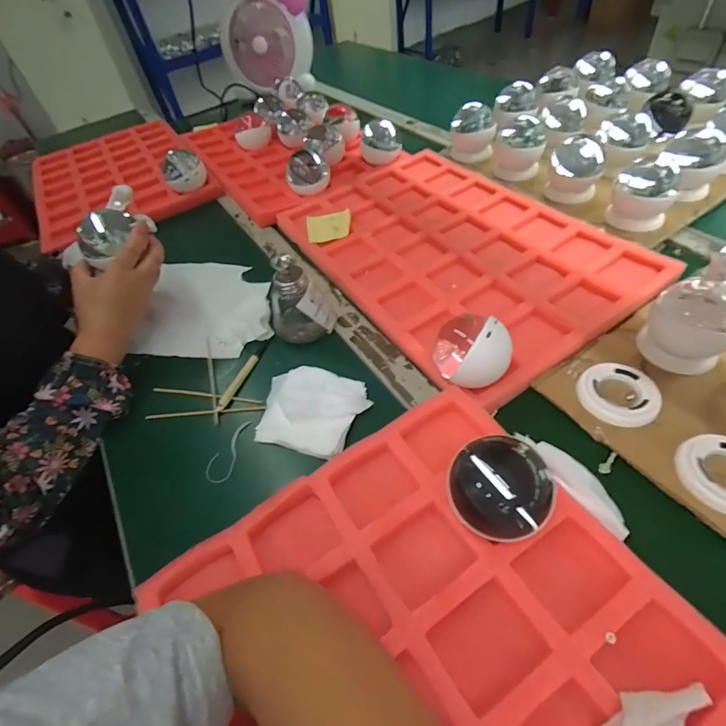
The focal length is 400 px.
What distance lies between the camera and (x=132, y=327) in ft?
1.71

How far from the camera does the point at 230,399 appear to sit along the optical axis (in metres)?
0.46

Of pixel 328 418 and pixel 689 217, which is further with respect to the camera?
pixel 689 217

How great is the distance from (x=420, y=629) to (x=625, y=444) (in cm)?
24.9

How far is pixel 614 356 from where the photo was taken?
0.43 meters

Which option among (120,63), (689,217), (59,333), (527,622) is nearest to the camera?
(527,622)

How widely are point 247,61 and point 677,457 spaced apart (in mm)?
1320

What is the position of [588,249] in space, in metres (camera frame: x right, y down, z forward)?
(0.298, -0.149, 0.534)

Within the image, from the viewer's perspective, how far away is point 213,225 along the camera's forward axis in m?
0.87

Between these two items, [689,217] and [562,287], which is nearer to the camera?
[562,287]

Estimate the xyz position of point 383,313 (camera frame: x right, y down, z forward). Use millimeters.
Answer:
(26, -63, 516)

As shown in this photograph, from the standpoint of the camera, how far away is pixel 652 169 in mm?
520

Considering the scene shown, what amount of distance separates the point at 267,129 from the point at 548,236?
65.7cm

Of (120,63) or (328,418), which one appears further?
(120,63)

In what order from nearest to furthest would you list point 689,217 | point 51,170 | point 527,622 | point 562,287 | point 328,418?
point 527,622 < point 328,418 < point 562,287 < point 689,217 < point 51,170

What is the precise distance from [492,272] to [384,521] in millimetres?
357

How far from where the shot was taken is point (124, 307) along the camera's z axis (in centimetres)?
48.9

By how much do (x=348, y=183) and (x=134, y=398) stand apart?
20.03 inches

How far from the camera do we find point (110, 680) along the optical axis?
186mm

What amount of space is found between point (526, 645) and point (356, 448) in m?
0.19

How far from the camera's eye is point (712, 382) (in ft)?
1.32

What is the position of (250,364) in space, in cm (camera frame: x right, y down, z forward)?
(-13.8, 0.2, 49.6)

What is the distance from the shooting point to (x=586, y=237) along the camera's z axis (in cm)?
55.1
